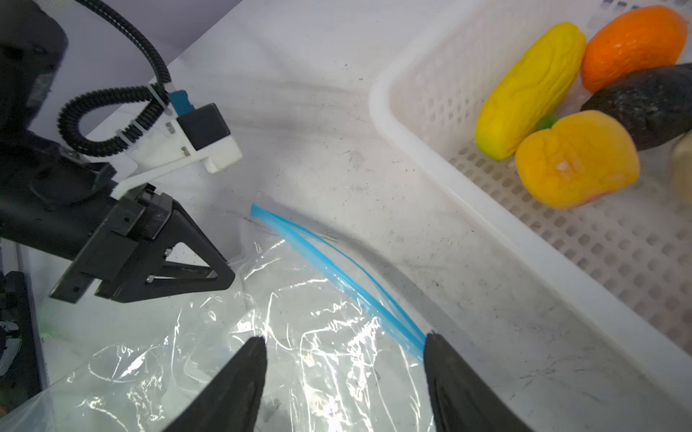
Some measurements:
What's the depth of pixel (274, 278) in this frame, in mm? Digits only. 243
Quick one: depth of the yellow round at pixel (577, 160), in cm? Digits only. 15.9
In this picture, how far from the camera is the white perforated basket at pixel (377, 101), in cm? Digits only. 15.8
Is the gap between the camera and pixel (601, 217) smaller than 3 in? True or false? false
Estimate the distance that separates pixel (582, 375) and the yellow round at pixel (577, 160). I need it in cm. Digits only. 13.7
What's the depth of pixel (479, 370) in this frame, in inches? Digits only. 7.1
